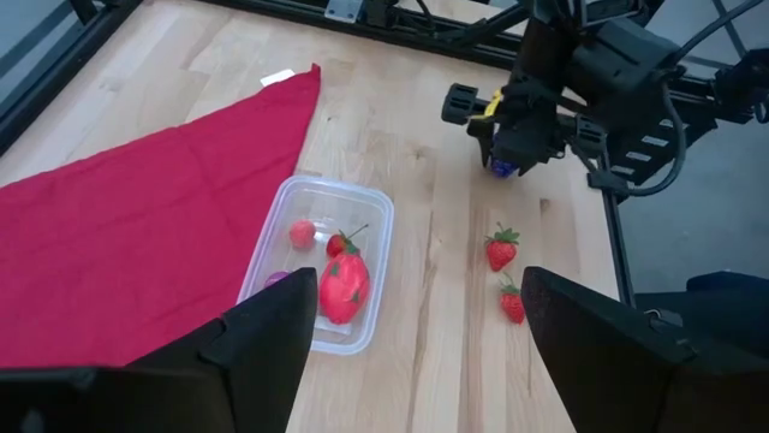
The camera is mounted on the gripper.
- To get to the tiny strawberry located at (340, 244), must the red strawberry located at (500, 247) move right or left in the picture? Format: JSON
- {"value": "left"}
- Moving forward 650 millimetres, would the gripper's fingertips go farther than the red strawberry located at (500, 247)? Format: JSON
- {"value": true}
